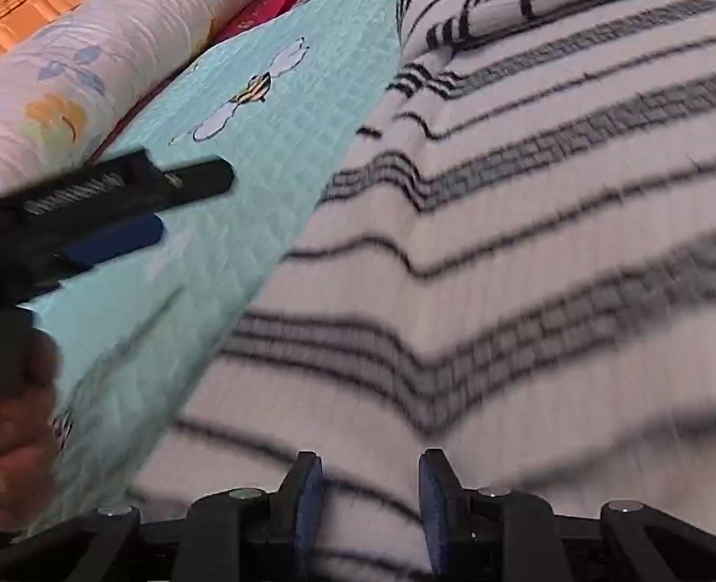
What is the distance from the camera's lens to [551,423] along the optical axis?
13.3 centimetres

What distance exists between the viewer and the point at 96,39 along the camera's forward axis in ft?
2.536

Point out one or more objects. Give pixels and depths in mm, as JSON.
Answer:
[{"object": "sweater", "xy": [655, 161], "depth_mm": 174}]

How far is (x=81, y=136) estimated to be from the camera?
73.4cm

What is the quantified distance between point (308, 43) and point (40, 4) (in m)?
0.938

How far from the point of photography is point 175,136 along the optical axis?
671mm

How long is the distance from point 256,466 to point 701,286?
0.133m

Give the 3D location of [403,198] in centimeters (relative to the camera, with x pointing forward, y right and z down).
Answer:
(24.5, 1.8, -3.8)

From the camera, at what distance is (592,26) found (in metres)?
0.270

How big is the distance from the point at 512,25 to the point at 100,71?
0.651m

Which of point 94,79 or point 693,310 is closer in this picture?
point 693,310

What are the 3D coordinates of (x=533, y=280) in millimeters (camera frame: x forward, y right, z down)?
(170, 51, -3)

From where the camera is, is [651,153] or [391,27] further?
[391,27]

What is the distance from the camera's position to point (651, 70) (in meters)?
0.212

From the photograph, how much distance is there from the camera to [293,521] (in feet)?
0.296

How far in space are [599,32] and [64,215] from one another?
25.0 cm

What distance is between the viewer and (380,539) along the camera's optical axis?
0.114 metres

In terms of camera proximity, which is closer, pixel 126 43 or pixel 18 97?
pixel 18 97
